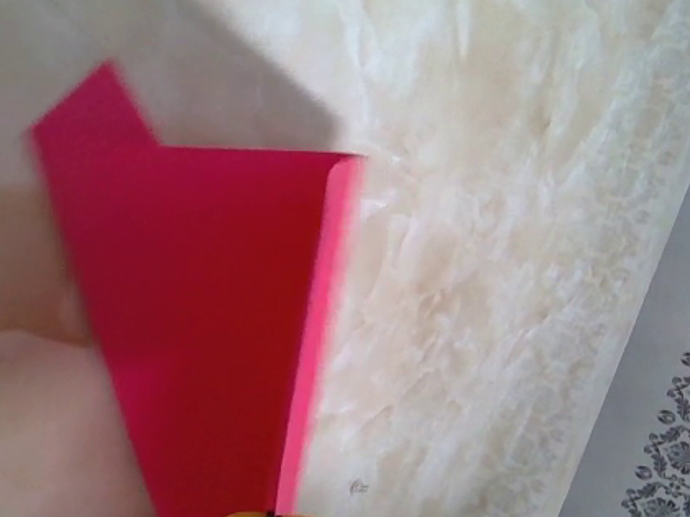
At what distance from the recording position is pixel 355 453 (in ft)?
0.699

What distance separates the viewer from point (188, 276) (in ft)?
0.348

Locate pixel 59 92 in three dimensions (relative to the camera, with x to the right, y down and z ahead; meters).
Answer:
(-0.043, -0.025, 0.094)

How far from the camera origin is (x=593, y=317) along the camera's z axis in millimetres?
446

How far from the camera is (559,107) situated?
27.1cm

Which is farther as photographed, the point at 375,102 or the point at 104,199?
the point at 375,102

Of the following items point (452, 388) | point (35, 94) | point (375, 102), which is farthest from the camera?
point (452, 388)

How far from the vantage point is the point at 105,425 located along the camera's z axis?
0.390 feet

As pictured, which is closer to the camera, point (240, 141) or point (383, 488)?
point (240, 141)

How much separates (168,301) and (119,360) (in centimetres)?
1.7

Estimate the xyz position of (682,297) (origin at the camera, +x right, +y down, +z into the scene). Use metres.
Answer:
(0.317, 0.039, 0.646)

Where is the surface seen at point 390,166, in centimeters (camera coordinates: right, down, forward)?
(1.2, -2.4, 17.8)

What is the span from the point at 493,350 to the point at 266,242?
0.212 metres

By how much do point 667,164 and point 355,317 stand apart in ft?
1.256

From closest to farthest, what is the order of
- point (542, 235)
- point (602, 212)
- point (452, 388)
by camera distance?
point (452, 388), point (542, 235), point (602, 212)

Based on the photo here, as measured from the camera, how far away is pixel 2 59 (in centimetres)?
8.6

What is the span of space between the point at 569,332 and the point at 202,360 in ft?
1.091

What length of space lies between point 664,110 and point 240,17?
372 mm

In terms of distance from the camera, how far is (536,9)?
0.225 meters

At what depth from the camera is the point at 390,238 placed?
0.189 metres

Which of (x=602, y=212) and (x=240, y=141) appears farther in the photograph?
(x=602, y=212)

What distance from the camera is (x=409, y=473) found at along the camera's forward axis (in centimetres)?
25.9
